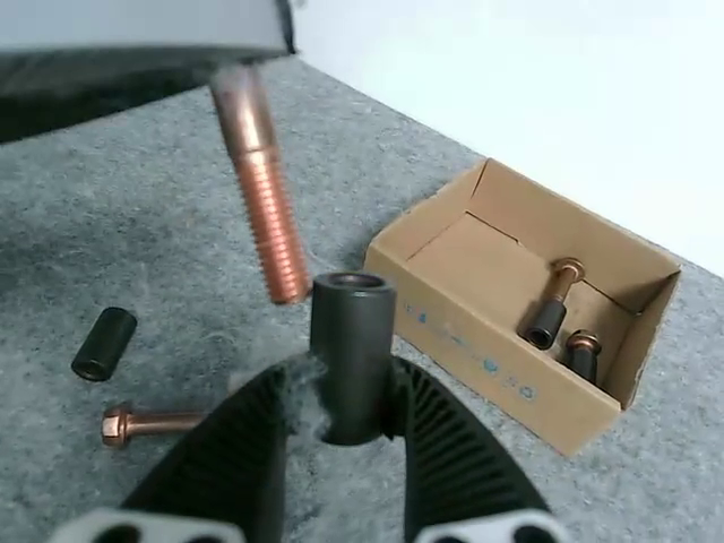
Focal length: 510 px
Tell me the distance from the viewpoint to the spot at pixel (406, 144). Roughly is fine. 49 cm
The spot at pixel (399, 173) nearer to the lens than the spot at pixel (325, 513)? No
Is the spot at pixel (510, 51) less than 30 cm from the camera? No
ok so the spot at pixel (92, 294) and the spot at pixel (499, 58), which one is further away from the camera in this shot The spot at pixel (499, 58)
